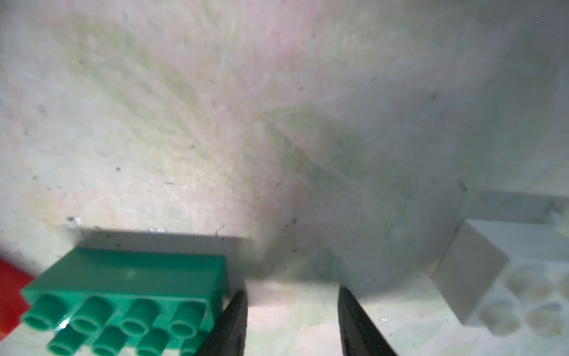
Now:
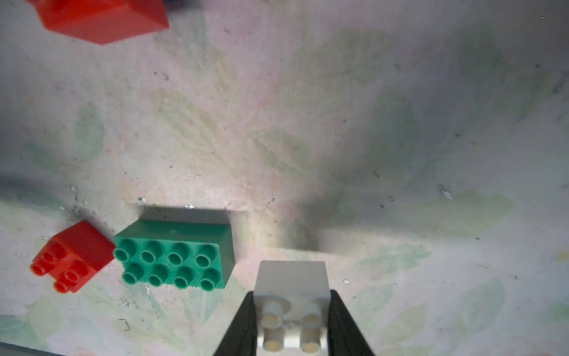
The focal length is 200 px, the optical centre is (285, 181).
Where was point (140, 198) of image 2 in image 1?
[72, 218]
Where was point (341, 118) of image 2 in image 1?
[429, 91]
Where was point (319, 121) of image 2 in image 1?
[389, 95]
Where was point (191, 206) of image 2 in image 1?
[160, 230]
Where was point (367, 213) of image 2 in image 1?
[433, 240]
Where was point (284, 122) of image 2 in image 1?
[326, 95]
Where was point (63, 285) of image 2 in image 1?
out of view
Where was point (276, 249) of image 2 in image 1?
[293, 285]
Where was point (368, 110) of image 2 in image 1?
[479, 78]
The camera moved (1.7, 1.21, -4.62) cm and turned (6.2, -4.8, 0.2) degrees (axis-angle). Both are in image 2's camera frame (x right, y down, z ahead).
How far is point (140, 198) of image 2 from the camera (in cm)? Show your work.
Same point in image 1: (72, 218)
Lens distortion: small
With the camera's turn undone = (72, 218) rotated by (-6.2, 4.8, -0.2) degrees = (100, 238)
Parallax in x = 100 - 140 = -40 px
Pixels from centre = 100 - 285 = -185 px
Depth = (focal length × move right - pixels from centre × move ahead) / parallax = (200 × 1.7 - (-185) × (-4.62)) / (-40) = (340 - 854.7) / (-40) = -514.7 / (-40) = 12.9 cm
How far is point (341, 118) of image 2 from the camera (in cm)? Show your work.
Same point in image 1: (429, 91)
Lens distortion: small, but non-square pixels can throw off triangulation
Depth by eye ≈ 10.1 cm
